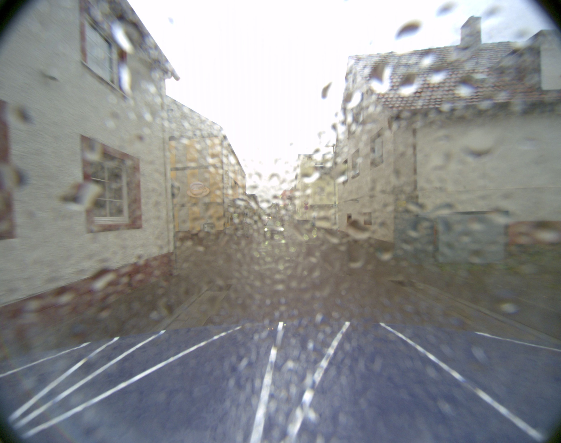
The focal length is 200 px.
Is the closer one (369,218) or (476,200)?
(476,200)

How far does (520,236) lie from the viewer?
6.68m

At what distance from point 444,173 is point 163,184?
904 cm

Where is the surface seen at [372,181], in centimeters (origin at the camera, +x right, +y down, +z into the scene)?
(396, -181, 854)

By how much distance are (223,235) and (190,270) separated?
10.4 m

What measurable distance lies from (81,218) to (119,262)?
1140 mm

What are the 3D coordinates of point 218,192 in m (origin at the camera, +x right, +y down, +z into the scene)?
(-5.53, -2.71, 17.35)

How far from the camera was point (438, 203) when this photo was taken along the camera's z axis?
6.79m

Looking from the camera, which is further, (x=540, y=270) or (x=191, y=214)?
(x=191, y=214)

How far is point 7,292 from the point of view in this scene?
2.33m

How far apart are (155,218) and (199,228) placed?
13178 millimetres

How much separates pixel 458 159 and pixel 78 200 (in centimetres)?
1018

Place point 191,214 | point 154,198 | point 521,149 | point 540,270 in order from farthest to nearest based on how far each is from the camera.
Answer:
1. point 191,214
2. point 521,149
3. point 540,270
4. point 154,198

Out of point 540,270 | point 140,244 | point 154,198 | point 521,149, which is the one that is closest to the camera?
point 140,244

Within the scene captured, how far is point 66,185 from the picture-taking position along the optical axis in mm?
3017

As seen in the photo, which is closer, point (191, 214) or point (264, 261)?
point (264, 261)

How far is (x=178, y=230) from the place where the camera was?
1801cm

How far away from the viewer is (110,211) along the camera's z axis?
4393 millimetres

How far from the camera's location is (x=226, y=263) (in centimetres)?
797

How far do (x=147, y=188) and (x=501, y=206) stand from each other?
10.9 m

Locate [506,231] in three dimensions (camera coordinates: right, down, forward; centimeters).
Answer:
(623, 22, 546)

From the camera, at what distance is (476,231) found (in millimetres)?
5564

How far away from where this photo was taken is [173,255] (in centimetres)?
607
